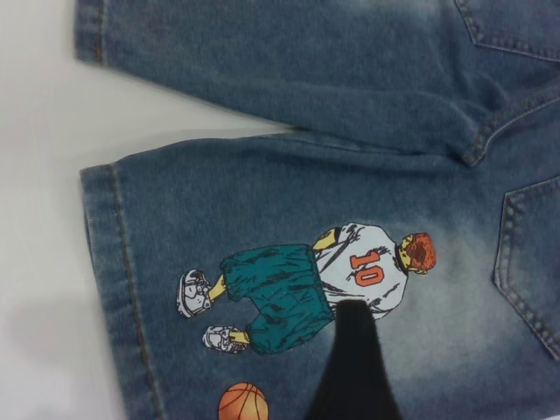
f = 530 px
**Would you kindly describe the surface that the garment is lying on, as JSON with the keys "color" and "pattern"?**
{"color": "white", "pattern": "plain"}

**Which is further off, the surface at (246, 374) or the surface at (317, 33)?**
The surface at (317, 33)

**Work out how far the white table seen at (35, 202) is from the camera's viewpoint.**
Approximately 273 millimeters

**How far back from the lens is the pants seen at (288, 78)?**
Approximately 316 millimeters

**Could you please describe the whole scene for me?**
A pair of faded blue denim shorts or pants is laid out on a plain white surface, with pockets visible toward the right. One leg is printed with a cartoon basketball player in a white number 10 jersey and teal shorts, along with an orange basketball. A dark, blurry object, probably part of the gripper, reaches in from the bottom edge.

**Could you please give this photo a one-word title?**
Denim

